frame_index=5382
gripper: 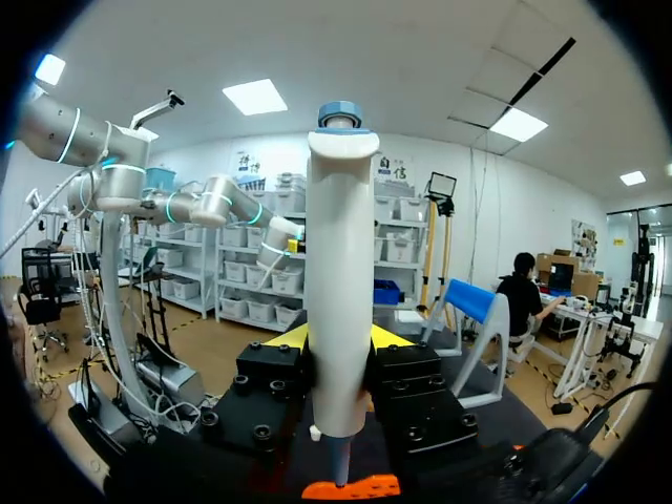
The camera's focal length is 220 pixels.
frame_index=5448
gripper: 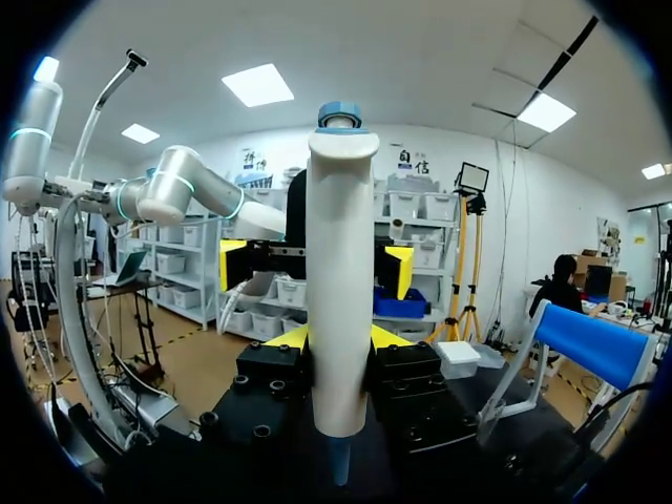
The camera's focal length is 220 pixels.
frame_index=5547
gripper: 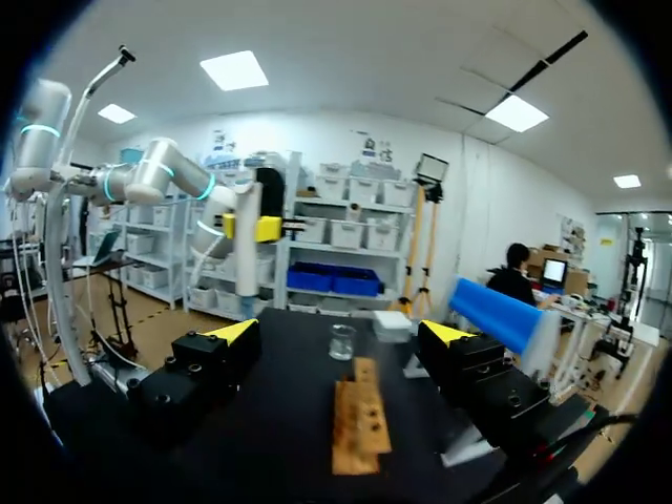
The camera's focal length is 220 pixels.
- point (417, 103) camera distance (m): 2.02
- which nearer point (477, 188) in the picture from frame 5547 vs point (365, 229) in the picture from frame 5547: point (365, 229) in the picture from frame 5547
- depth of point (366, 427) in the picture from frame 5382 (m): 0.32
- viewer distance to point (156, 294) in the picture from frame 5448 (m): 2.37
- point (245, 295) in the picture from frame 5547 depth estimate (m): 0.22
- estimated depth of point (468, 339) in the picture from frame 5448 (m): 2.06
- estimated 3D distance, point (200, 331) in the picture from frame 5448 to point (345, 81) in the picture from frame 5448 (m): 3.05
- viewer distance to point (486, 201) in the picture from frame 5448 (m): 2.16
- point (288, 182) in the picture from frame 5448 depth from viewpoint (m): 2.01
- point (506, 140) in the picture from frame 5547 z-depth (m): 2.17
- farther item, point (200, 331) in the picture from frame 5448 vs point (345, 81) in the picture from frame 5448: point (200, 331) in the picture from frame 5448
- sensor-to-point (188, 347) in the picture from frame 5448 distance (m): 1.64
